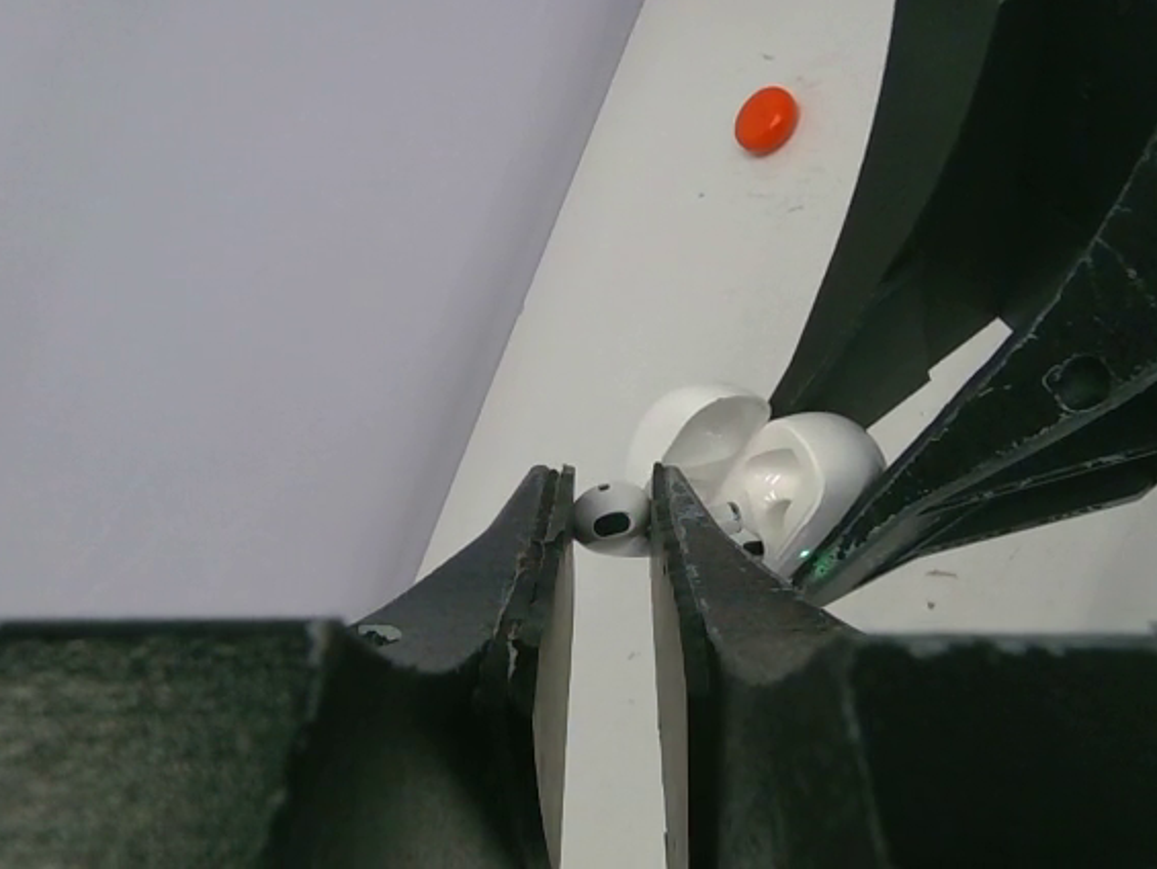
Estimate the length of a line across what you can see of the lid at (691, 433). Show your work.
True size ≈ 2.0 cm
Edge pixels: (654, 406), (731, 464)
Size in pixels = √((731 − 654)² + (464 − 406)²) = 96 px
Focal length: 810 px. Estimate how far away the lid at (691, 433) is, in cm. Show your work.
Depth = focal length × true size / size in pixels = 810 × 2.0 / 96 = 16.9 cm
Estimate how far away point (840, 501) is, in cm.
15.4
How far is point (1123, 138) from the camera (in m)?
0.120
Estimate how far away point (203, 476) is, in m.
0.641
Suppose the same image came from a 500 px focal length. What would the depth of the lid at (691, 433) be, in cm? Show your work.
Depth = focal length × true size / size in pixels = 500 × 2.0 / 96 = 10.4 cm
